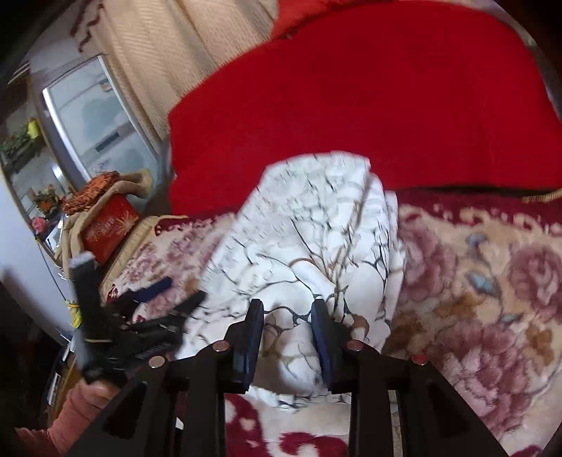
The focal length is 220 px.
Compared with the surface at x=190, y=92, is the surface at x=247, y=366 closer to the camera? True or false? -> true
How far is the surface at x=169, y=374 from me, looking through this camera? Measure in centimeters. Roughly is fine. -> 6
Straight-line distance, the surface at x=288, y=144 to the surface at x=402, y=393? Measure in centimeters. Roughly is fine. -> 55
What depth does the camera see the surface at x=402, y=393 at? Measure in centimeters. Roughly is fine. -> 6
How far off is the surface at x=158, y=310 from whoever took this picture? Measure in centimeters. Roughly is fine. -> 37
